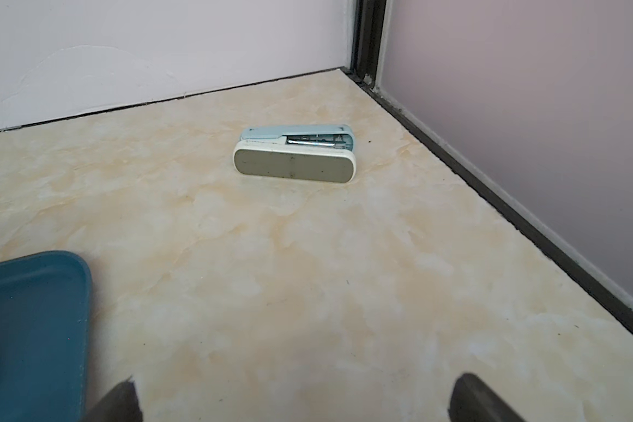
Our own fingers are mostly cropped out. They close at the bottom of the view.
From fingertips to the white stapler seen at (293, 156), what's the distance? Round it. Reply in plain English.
The white stapler seen at (293, 156) sits 23 centimeters from the gripper's fingertips.

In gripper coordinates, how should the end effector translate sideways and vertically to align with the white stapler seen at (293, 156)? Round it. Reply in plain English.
The sideways and vertical offset from the gripper's axis to the white stapler seen at (293, 156) is 1 centimeter to the left and 3 centimeters down.

